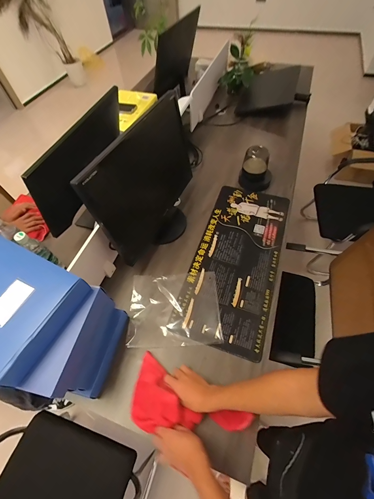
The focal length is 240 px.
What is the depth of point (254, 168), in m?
0.947
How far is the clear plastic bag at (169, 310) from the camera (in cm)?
76.4
